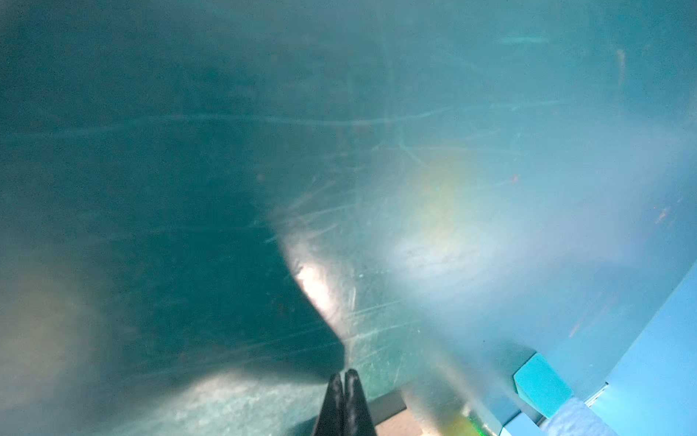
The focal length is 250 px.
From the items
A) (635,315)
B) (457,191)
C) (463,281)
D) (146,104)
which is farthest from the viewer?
(635,315)

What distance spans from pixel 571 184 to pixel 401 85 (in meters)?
0.107

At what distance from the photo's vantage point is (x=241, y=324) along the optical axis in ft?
0.221

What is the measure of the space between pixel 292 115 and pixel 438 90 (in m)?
0.040

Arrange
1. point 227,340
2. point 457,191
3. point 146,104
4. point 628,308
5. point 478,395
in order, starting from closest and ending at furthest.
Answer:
1. point 146,104
2. point 227,340
3. point 457,191
4. point 478,395
5. point 628,308

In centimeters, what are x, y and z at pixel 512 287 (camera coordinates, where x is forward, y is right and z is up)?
(13.4, 8.9, -3.6)

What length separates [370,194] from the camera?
0.072 m

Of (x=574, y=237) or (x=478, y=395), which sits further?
(x=478, y=395)

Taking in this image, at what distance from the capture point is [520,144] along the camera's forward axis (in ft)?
0.305

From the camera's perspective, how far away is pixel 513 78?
0.263 ft

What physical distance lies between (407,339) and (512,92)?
9.4cm

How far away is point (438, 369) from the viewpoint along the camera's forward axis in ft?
0.436

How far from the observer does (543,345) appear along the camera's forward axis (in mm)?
203

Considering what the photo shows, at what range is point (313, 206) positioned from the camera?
65mm

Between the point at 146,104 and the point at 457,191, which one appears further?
the point at 457,191

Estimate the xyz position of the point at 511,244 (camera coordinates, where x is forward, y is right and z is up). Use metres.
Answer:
(0.117, 0.076, -0.012)

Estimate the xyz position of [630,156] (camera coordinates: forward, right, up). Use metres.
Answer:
(0.135, 0.145, 0.029)

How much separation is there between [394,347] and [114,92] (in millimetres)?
113

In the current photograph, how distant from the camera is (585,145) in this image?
0.112 metres

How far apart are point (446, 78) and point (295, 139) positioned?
0.143ft

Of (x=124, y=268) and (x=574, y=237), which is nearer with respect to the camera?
(x=124, y=268)

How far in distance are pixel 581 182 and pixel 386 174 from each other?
0.368ft

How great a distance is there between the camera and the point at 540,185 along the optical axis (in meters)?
0.108
